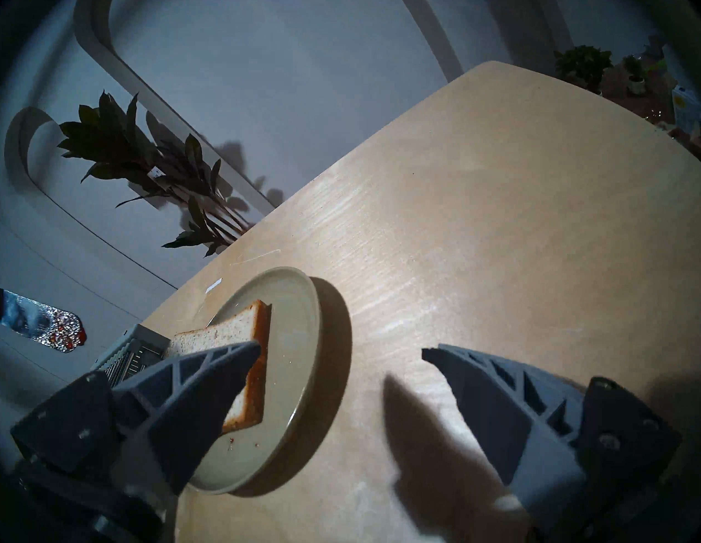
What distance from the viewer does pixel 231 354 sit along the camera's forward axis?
94 millimetres

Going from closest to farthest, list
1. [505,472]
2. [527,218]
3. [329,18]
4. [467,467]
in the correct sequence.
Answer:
[505,472], [467,467], [527,218], [329,18]

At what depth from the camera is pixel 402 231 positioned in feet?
0.74

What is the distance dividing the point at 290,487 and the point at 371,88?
1.54 m

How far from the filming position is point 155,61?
116.4cm

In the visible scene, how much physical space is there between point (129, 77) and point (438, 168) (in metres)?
1.83

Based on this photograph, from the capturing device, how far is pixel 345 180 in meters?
0.35

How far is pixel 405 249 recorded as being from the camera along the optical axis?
0.693ft

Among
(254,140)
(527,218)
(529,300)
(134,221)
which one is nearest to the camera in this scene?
(529,300)

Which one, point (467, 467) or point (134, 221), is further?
point (134, 221)

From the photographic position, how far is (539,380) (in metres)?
0.07

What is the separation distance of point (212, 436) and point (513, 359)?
0.433 ft

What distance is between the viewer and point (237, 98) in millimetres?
1378

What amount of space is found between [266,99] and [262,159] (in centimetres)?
35.7

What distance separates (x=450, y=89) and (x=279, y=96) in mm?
1402

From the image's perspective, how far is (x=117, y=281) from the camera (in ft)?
6.41

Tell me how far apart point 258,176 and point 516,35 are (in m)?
1.77

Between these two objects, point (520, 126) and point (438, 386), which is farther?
point (520, 126)

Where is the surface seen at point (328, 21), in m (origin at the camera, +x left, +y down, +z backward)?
(0.095, -1.127, -1.042)

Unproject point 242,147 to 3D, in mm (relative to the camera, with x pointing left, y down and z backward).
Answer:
(662, -762, -1576)

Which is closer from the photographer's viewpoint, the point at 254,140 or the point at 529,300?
the point at 529,300

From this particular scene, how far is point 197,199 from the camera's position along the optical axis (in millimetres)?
1487

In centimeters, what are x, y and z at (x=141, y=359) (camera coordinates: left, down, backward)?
(22.3, 9.4, -25.5)
